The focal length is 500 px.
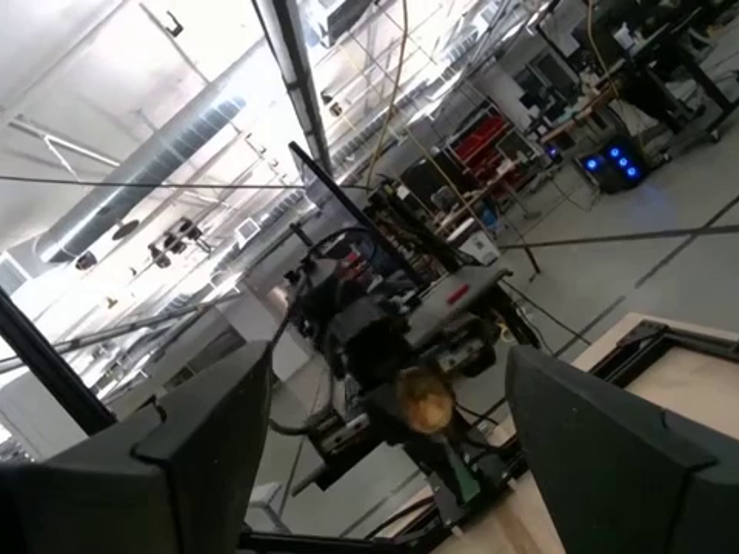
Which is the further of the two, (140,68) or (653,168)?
(653,168)

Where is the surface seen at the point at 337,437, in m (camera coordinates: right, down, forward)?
(-0.028, 0.138, 0.430)

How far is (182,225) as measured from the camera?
5.022 m

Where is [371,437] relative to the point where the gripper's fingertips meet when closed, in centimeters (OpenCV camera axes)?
(-0.4, 12.0, 32.5)

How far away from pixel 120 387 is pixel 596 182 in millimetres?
5279

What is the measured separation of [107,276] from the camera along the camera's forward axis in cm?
481.4

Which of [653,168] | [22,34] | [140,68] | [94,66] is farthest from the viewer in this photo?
[653,168]

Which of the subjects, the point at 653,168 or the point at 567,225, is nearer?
the point at 653,168

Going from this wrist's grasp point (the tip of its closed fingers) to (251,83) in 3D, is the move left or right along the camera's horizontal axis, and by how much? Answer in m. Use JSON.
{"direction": "left", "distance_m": 0.845}

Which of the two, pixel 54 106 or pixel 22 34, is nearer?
pixel 22 34

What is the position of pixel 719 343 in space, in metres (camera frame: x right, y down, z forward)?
(0.450, 0.086, 0.662)

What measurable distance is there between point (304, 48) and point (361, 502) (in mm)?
2816

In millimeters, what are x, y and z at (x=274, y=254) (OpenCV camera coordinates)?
(-1006, -236, 5273)

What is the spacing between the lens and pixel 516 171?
210.37 inches

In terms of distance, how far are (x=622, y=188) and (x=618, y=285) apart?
206.8cm

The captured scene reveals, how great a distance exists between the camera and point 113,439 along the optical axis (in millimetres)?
62

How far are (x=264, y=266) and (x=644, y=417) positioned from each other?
5.312 metres

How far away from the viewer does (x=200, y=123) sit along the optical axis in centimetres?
352.4

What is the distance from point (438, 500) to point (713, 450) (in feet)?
2.694

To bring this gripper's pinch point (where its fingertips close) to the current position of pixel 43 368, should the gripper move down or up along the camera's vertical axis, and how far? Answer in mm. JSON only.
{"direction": "down", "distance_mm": 117}

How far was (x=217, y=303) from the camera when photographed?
5.160 metres

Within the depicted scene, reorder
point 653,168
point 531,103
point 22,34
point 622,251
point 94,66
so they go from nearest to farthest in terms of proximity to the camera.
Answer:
point 22,34 → point 94,66 → point 622,251 → point 653,168 → point 531,103

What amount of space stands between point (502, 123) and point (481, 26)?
1.013 m

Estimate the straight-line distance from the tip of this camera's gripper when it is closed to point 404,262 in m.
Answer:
1.015

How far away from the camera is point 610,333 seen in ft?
2.965

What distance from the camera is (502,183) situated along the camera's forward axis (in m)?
5.489

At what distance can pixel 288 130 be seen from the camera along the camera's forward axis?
511.9cm
